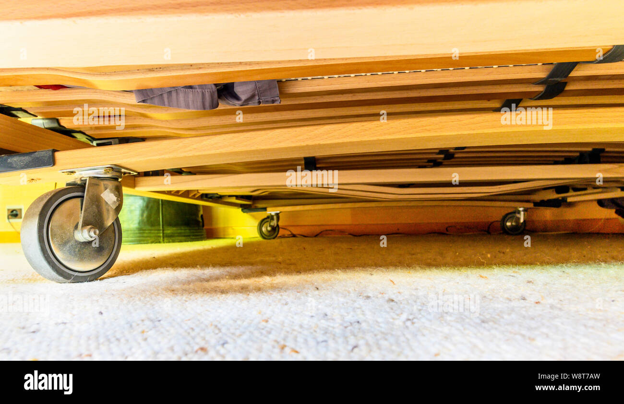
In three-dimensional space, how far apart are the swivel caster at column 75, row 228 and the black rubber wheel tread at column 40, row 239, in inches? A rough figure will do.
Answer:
1 in
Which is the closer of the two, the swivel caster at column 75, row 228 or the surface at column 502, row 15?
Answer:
the surface at column 502, row 15
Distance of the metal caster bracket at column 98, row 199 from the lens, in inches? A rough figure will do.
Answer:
11 in
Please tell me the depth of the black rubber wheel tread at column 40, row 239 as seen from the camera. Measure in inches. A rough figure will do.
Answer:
10 in
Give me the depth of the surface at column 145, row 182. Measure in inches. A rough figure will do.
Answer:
13 in
